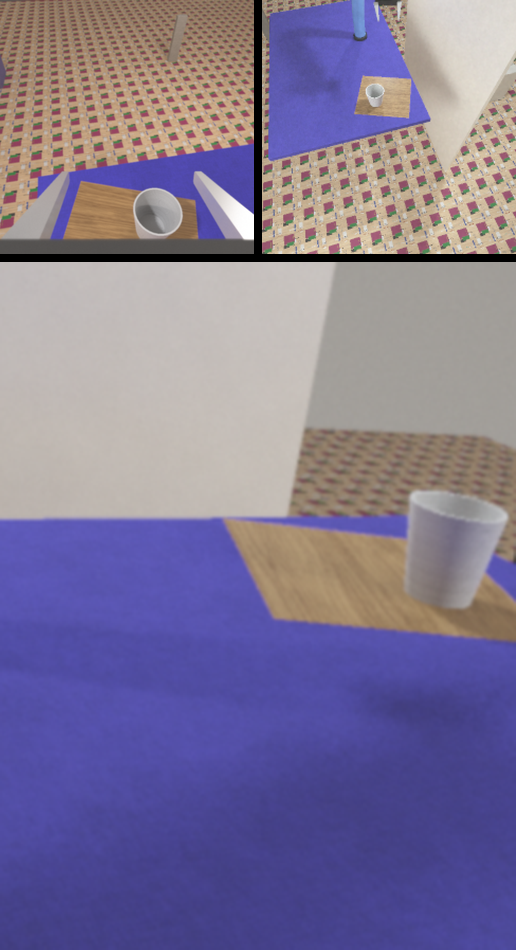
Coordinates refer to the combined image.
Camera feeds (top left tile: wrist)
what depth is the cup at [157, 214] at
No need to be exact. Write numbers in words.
Fifty centimetres.
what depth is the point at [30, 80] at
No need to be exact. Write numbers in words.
Two hundred thirty-eight centimetres.
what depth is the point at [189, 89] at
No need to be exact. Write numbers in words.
Two hundred forty-six centimetres.
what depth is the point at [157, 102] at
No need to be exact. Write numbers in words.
Two hundred twenty-eight centimetres.
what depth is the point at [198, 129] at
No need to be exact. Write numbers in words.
Two hundred five centimetres.
